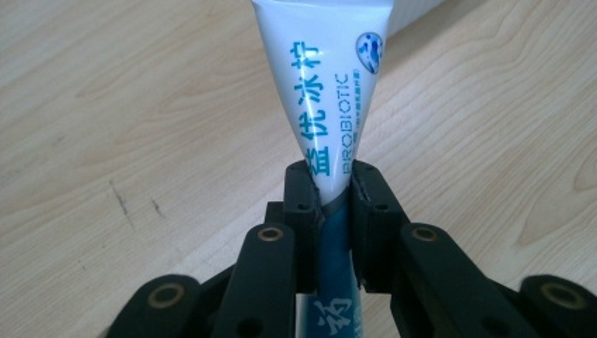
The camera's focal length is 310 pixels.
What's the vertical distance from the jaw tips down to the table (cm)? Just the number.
10.2

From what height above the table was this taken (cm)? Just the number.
21.4

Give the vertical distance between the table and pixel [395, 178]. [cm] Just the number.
0.0

